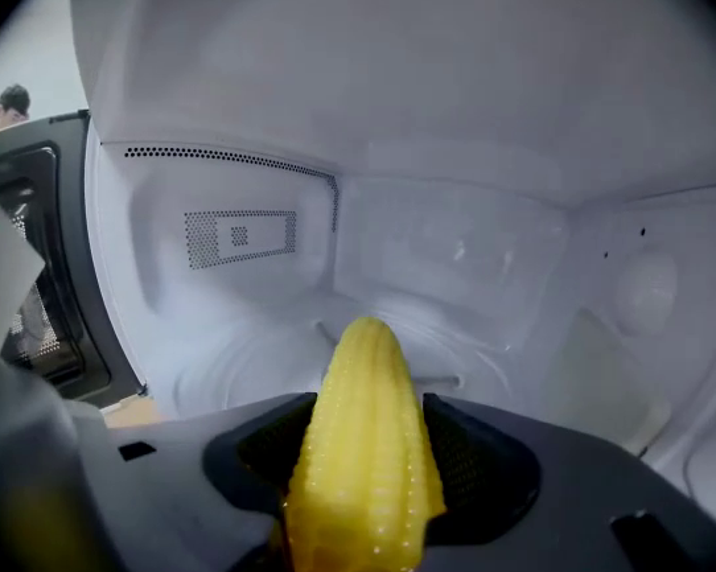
**Question:** Does point 435,270 or point 493,379 sit farther from the camera?
**Answer:** Point 435,270

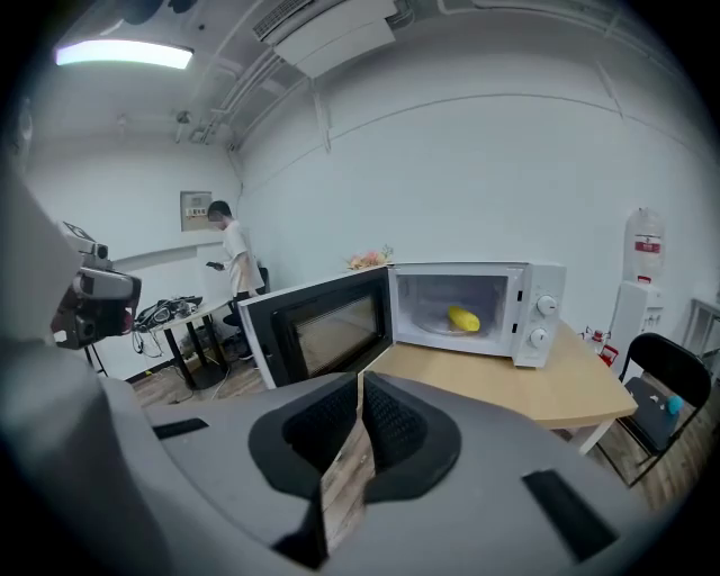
**Question:** Does point 416,218 or the corn seen at 464,320 sit farther from the camera?
**Answer:** Point 416,218

